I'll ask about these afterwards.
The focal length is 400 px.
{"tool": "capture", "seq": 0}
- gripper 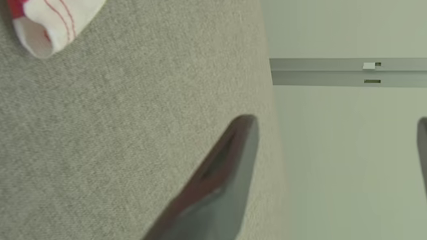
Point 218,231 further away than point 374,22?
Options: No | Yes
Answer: No
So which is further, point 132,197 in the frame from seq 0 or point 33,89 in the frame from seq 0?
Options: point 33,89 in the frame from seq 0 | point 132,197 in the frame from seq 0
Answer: point 132,197 in the frame from seq 0
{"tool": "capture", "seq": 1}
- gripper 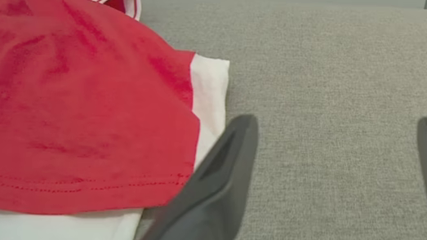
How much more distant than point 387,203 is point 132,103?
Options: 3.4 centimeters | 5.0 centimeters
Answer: 5.0 centimeters
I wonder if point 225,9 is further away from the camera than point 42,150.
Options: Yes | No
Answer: Yes
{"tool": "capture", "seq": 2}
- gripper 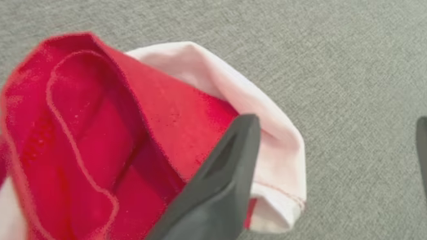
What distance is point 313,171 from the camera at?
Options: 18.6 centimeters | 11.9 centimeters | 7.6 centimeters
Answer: 18.6 centimeters
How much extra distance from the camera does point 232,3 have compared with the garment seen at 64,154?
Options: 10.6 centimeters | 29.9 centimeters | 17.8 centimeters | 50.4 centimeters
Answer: 10.6 centimeters
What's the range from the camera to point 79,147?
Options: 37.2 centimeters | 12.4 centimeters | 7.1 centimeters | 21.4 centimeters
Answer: 12.4 centimeters
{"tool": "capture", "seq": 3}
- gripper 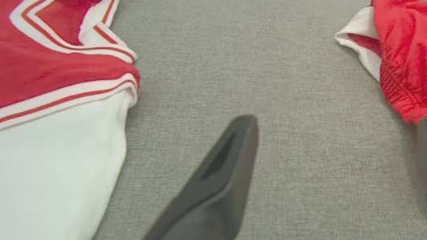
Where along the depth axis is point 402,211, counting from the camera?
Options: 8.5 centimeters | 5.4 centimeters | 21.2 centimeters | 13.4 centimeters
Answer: 21.2 centimeters
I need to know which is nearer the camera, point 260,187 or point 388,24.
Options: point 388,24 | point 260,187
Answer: point 260,187
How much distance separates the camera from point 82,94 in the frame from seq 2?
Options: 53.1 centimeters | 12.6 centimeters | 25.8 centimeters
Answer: 12.6 centimeters
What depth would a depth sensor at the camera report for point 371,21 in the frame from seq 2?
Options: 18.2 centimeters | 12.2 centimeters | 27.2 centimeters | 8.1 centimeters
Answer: 27.2 centimeters
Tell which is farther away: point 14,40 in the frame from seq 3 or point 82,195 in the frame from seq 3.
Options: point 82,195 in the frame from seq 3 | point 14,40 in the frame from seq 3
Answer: point 14,40 in the frame from seq 3
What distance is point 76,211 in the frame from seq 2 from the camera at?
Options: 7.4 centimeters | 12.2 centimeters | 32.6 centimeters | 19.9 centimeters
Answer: 12.2 centimeters
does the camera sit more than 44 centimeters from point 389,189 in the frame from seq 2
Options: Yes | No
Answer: No
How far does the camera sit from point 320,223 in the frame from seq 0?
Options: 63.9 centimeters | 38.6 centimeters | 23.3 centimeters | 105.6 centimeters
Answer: 105.6 centimeters
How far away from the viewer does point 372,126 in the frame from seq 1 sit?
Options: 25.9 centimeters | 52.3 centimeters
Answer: 25.9 centimeters
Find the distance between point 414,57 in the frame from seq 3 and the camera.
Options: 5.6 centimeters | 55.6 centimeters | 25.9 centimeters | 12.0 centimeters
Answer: 25.9 centimeters
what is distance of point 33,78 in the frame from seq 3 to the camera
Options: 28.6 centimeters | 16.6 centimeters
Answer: 28.6 centimeters
